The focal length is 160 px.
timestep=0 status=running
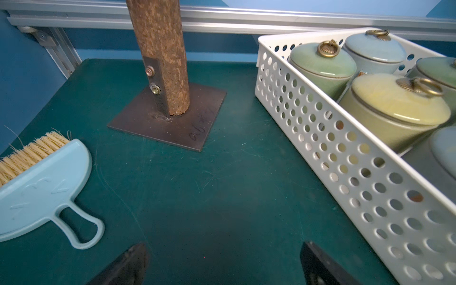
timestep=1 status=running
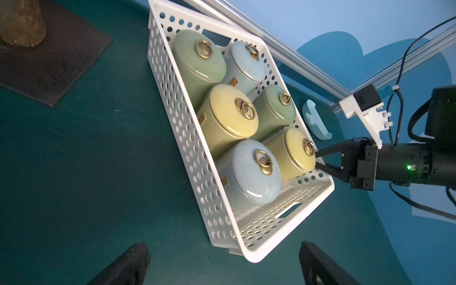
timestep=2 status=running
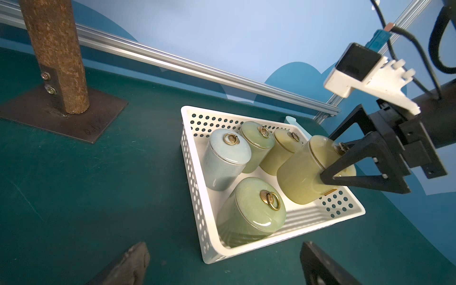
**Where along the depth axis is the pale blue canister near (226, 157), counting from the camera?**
24.8 cm

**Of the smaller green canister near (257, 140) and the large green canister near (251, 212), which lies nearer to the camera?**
the large green canister

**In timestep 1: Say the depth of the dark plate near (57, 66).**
19.1 cm

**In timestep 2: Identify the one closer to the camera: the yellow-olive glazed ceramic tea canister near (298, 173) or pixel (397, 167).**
pixel (397, 167)

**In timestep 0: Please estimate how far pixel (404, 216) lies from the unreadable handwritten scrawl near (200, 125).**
21.8 cm

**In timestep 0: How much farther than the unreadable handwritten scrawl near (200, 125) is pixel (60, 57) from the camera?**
9.9 cm

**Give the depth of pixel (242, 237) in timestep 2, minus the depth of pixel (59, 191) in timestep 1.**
5.6 cm

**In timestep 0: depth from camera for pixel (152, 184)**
17.9 cm

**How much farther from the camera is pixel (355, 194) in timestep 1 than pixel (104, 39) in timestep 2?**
19.2 cm

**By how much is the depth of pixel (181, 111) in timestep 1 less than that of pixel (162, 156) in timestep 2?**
10.1 cm

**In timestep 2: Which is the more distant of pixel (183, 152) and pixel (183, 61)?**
pixel (183, 61)

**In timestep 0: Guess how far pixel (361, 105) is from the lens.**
15.0 cm

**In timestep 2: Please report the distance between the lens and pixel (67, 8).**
20.6 cm

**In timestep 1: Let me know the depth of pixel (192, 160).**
20.7 cm

